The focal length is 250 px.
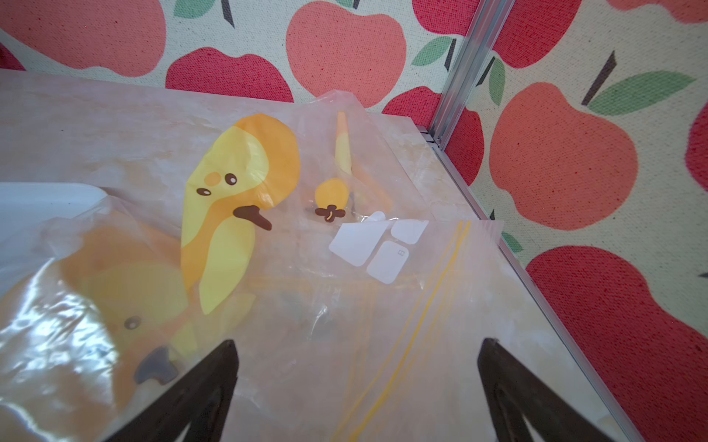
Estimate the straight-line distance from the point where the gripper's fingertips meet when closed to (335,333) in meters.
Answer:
0.08

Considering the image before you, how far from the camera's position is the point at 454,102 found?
45.6 centimetres

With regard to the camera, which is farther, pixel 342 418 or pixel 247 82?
pixel 247 82

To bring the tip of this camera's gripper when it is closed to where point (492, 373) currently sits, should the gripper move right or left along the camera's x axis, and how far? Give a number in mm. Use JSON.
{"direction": "right", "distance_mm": 48}

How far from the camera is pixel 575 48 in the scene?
0.910 ft

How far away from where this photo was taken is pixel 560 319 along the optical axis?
0.29 metres

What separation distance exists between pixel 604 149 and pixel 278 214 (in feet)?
1.06

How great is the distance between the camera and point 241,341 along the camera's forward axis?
15.7 centimetres

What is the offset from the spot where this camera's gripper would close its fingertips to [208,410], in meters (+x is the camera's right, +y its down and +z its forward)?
(-0.049, 0.010, -0.014)

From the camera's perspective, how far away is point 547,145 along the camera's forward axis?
12.08 inches

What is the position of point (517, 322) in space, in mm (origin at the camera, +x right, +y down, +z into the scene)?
(140, 88, 214)

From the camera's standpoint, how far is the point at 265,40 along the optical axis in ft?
1.18

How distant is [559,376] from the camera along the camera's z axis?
190mm

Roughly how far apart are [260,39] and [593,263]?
49.0 cm

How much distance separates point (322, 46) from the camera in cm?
37.9

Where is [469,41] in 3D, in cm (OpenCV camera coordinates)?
(18.6, -26.3, 40.4)

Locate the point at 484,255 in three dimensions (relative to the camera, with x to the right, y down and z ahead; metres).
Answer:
(0.135, 0.041, 0.260)

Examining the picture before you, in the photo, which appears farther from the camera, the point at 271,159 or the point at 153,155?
the point at 153,155

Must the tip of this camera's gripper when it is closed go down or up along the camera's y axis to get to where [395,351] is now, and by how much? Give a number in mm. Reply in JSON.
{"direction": "down", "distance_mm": 40}

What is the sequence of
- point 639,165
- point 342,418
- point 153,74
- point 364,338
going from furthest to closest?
1. point 153,74
2. point 639,165
3. point 364,338
4. point 342,418

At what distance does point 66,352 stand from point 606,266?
42.3 cm

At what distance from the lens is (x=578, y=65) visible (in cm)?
27.5

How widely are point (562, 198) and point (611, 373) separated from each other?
17.0 cm

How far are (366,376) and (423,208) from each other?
0.18m

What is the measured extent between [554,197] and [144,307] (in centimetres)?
40.3

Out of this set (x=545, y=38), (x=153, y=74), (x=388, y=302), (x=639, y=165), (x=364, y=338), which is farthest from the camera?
(x=153, y=74)

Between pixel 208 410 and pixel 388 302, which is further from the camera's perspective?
pixel 388 302
